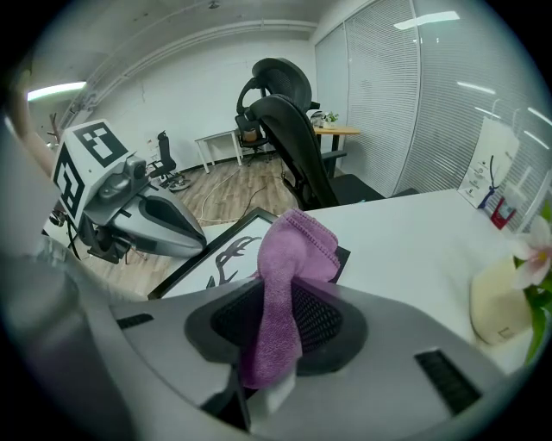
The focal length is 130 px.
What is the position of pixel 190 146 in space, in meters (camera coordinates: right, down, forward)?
(-2.135, -1.708, 2.578)

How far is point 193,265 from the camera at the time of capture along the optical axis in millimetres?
147

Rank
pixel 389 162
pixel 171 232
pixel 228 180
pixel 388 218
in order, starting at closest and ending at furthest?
1. pixel 171 232
2. pixel 388 218
3. pixel 389 162
4. pixel 228 180

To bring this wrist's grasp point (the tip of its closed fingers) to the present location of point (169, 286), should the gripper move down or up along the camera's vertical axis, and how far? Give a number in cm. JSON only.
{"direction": "down", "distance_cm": 3.6}

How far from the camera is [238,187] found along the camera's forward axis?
1984mm

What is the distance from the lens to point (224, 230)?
205 mm

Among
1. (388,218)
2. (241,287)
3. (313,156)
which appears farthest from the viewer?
(313,156)

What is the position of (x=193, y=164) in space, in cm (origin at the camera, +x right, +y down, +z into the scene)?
(-216.7, -136.2, 285.8)

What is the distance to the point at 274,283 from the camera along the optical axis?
0.348 ft

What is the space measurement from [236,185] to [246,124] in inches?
59.66

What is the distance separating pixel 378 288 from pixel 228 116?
345.1cm

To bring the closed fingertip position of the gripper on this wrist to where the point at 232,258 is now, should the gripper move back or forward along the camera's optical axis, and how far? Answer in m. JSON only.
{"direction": "forward", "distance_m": 0.047}

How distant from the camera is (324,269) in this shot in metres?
0.119

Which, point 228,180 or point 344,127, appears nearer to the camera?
point 344,127

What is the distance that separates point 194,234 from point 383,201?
0.335m

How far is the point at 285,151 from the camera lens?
63.3 cm

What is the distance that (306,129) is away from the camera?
198 millimetres

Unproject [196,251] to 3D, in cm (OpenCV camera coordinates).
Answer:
(-10.2, 4.3, 14.3)

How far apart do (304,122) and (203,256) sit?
25.6 centimetres

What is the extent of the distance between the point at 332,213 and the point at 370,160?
185.8 centimetres

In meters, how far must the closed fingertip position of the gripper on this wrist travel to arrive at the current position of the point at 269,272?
0.006

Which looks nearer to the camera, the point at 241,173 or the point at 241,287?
the point at 241,287

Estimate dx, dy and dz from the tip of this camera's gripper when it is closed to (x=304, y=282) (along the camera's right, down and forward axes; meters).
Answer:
(0.028, 0.000, -0.009)

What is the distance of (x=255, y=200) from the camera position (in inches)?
66.15

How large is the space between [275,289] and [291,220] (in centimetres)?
6.7

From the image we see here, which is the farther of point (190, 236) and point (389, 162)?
point (389, 162)

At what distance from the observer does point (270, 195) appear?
1.712m
